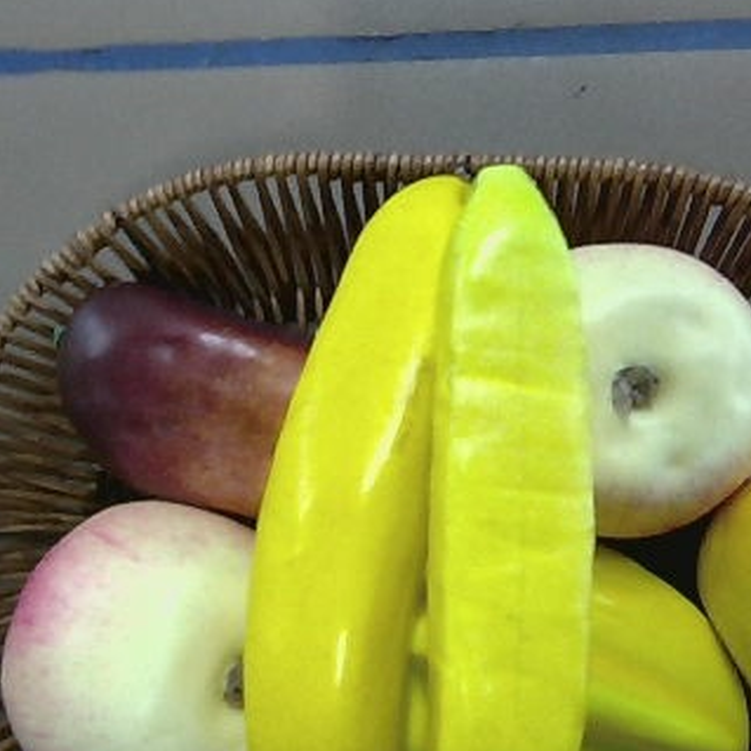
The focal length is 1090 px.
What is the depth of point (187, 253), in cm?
34.3
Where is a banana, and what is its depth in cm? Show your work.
Location: (512, 476)
Edges: (429, 525), (591, 535)
Span in pixels = sqrt((591 - 429)^2 + (535 - 525)^2) = 162 px
Real span: about 3.4 cm
Distance from the camera = focal length * real span / span in pixels = 1090 * 3.4 / 162 = 22.9 cm
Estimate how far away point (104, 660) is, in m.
0.269
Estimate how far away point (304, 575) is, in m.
0.249
